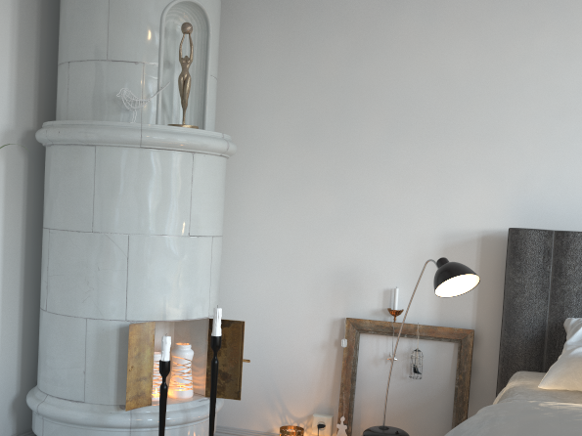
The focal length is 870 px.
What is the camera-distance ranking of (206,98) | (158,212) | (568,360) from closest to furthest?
(568,360), (158,212), (206,98)

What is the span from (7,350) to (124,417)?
2.12 ft

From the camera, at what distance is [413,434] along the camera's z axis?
139 inches

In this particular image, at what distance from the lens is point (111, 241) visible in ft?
10.3

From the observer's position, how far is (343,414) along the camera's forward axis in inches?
140

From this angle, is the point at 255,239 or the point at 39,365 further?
the point at 255,239

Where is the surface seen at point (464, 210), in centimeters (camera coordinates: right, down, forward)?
(69, -3, 348)

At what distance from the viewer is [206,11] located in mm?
3331

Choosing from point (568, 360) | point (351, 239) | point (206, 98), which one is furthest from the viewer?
point (351, 239)

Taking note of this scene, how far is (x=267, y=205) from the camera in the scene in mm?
3754

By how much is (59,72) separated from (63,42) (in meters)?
0.12

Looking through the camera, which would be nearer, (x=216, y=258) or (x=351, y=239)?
(x=216, y=258)

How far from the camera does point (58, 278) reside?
3.22 meters

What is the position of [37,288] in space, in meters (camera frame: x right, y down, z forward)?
(-1.06, 0.30, 3.61)

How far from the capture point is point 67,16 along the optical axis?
10.8ft

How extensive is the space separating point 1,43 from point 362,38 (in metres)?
1.42

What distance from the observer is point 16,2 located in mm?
3404

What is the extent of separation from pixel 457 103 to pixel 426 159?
0.25 m

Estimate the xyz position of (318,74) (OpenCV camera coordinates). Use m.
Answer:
(0.12, -0.60, 3.68)

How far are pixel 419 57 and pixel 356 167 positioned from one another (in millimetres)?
510

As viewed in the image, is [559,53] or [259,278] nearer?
[559,53]

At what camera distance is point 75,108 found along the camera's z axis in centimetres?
324

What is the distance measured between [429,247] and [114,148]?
1.31 metres
